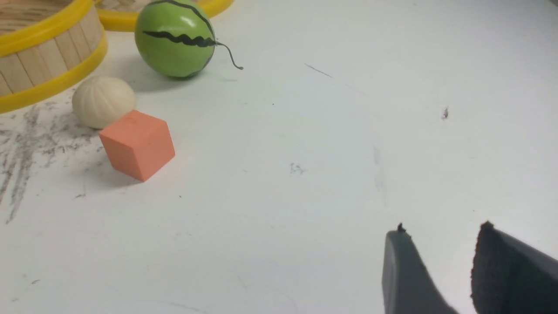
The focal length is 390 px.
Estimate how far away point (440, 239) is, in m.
0.25
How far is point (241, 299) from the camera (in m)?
0.23
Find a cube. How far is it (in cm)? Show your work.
Location: (136, 141)
Edges: (111, 163), (167, 127)
Size in the image = √((167 - 111)² + (163 - 127)²) = 67 px
Physical size ≈ 5.3 cm
Depth = focal length × physical size / size in the image = 390 × 5.3 / 67 = 30.9 cm
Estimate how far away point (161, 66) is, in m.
0.38
